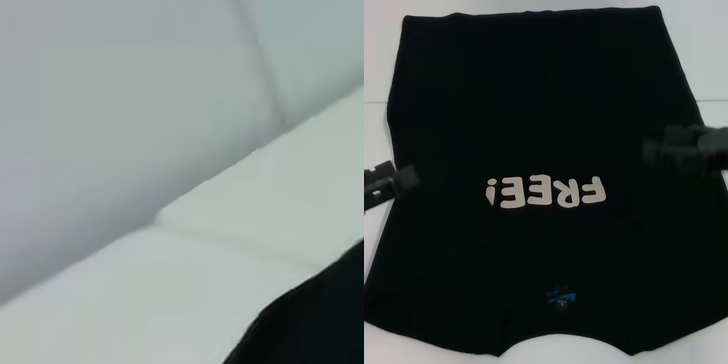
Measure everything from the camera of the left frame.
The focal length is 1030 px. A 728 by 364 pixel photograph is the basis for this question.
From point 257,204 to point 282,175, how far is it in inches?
2.01

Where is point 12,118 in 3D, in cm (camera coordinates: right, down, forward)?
(-13.9, -5.3, 86.5)

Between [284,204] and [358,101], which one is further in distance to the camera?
[358,101]

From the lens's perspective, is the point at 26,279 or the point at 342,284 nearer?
the point at 342,284

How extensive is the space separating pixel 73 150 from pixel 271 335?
0.344 m

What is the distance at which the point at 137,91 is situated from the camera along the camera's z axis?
0.911 metres

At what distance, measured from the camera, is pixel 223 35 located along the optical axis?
3.084 feet

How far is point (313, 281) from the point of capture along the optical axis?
651 mm

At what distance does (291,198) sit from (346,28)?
268mm

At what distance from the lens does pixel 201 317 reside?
26.60 inches

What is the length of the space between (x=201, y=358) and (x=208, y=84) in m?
0.369

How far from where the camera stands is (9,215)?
34.54 inches

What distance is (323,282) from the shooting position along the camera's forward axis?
2.109ft

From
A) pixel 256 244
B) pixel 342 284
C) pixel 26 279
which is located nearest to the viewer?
pixel 342 284

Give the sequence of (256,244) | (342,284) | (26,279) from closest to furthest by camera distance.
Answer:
(342,284)
(256,244)
(26,279)

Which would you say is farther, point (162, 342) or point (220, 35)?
point (220, 35)

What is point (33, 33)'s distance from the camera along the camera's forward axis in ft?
2.822

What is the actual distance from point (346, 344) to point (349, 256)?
0.354ft

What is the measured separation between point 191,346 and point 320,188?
8.16 inches

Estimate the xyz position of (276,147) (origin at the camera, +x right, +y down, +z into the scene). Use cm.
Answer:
(8.5, -3.1, 92.9)

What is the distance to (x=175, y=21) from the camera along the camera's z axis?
0.917 meters

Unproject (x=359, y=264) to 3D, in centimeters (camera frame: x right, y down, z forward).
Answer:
(11.3, 5.3, 65.0)

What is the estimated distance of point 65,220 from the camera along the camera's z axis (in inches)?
35.46
